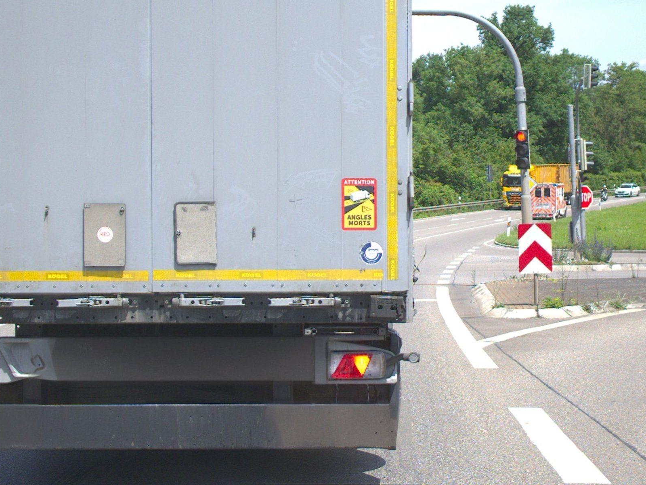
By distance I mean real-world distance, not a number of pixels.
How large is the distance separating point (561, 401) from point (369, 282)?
5.20 meters

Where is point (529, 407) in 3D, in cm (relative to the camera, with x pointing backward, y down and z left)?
(-1110, 132, -165)

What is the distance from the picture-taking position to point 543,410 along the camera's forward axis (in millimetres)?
10925

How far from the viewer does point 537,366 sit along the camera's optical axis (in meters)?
14.1

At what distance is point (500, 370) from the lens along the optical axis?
13859 millimetres

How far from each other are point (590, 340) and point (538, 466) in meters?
8.83

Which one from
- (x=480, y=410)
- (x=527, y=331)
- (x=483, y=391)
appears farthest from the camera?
(x=527, y=331)

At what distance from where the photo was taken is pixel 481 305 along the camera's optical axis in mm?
23603

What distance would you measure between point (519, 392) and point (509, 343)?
4.53 m

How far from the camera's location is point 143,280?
6.68 meters

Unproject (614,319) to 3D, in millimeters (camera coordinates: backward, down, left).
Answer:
(-20010, 1106, -4218)

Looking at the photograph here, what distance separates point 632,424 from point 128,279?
493 cm

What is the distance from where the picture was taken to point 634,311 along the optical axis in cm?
2135

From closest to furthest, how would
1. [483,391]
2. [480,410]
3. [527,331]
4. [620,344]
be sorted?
[480,410]
[483,391]
[620,344]
[527,331]

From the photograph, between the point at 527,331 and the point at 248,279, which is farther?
the point at 527,331

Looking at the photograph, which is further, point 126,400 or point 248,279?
point 126,400

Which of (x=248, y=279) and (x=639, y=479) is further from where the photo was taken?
(x=639, y=479)

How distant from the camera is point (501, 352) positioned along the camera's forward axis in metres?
15.7

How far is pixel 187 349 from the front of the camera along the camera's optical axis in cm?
1093

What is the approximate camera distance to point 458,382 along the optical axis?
1263 centimetres

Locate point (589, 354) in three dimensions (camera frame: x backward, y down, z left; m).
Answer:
(-15.35, 1.23, -2.95)

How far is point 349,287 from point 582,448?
311cm

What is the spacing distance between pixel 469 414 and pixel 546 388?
194 cm
